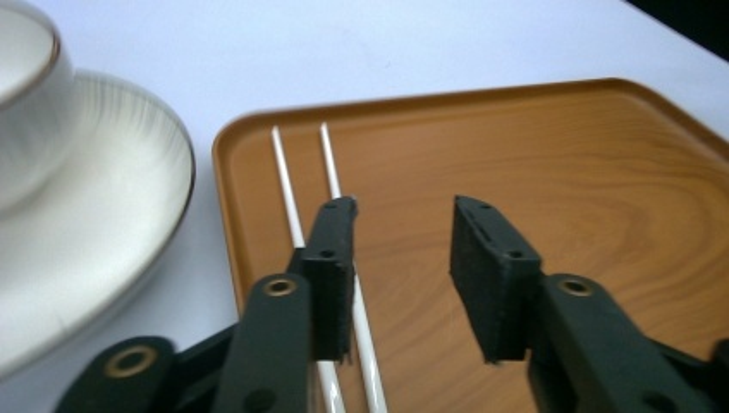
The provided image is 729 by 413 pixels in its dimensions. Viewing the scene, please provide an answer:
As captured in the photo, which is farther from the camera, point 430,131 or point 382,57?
point 382,57

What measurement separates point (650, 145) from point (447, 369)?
0.864ft

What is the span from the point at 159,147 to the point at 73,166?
4.0 cm

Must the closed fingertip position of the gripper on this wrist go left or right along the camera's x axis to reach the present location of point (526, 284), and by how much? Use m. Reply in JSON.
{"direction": "right", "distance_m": 0.022}

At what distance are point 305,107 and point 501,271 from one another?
200 millimetres

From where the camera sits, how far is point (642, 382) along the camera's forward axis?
0.049m

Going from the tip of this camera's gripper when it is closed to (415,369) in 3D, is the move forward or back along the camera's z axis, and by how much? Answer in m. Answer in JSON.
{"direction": "forward", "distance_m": 0.044}

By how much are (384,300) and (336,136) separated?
0.118 m

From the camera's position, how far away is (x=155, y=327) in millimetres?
156

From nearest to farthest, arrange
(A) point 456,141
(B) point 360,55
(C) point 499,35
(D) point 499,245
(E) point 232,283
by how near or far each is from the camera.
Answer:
(D) point 499,245 → (E) point 232,283 → (A) point 456,141 → (B) point 360,55 → (C) point 499,35

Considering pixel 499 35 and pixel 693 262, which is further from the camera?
pixel 499 35

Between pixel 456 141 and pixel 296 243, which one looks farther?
pixel 456 141

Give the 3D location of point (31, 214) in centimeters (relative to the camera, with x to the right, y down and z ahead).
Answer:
(-15.5, 0.3, 17.2)

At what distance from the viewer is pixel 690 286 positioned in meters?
0.209

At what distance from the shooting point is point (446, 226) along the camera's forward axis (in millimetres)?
211

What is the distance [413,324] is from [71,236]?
0.162 metres

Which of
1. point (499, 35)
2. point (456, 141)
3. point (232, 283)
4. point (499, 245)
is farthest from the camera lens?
point (499, 35)

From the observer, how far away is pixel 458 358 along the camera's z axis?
0.536ft

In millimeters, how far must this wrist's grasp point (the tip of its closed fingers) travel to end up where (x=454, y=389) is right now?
85

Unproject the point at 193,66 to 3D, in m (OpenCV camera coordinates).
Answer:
(-0.129, -0.106, 0.280)

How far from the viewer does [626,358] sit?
0.172ft

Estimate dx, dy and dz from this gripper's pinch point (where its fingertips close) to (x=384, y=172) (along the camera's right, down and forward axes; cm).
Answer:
(0.2, -2.8, 11.8)

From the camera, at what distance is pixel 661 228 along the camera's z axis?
0.235 m

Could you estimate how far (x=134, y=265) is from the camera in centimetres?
16.1

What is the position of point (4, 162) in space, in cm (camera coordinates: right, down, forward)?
(-13.3, -1.6, 13.6)

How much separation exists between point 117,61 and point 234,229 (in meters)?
0.186

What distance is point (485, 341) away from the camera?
8.0 cm
